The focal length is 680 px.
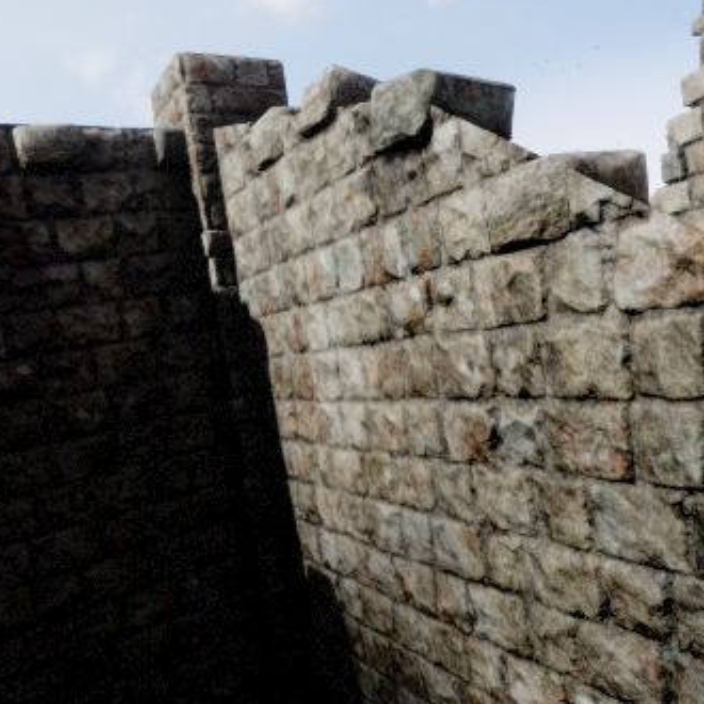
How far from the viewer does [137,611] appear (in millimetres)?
8143

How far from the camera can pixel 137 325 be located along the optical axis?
8.41 m

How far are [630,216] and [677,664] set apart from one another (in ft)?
8.13

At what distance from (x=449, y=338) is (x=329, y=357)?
6.51ft

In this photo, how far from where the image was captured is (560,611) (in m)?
4.24

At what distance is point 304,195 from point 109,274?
2.84 meters

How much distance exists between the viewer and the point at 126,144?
27.9 feet

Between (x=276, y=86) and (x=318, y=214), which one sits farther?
(x=276, y=86)

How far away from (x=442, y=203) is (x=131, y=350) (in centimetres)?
484

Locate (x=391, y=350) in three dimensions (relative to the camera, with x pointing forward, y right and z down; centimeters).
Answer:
(567, 36, 1)

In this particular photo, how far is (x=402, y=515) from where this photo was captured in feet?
19.3

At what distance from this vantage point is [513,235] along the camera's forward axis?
4177 mm

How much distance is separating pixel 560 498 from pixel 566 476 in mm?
165

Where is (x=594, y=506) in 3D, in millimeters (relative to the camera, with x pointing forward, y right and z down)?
(3888, 1467, 934)

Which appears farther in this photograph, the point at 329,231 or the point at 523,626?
the point at 329,231

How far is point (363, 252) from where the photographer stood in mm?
5859

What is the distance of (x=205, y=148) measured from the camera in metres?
8.61

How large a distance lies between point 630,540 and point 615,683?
1.00 m

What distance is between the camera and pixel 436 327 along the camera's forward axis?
506 cm

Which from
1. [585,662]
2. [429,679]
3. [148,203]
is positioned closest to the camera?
[585,662]

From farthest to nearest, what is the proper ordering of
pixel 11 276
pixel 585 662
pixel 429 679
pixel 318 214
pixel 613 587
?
1. pixel 11 276
2. pixel 318 214
3. pixel 429 679
4. pixel 585 662
5. pixel 613 587

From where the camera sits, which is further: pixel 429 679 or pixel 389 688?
pixel 389 688

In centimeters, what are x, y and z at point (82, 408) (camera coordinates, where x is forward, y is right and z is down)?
(808, -294, 67)
